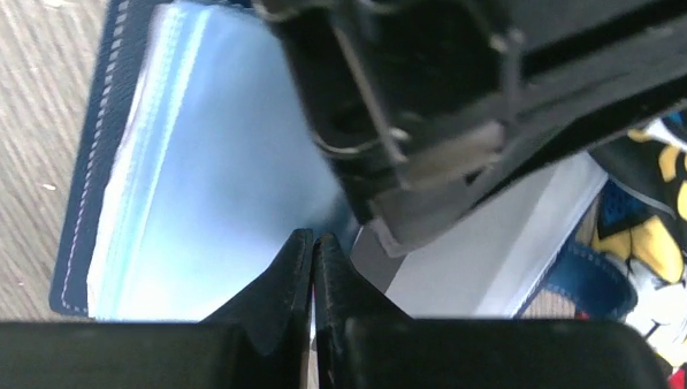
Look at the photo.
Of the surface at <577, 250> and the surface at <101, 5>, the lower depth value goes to the surface at <101, 5>.
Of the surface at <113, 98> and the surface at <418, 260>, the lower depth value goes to the surface at <113, 98>.
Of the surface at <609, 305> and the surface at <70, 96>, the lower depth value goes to the surface at <70, 96>.
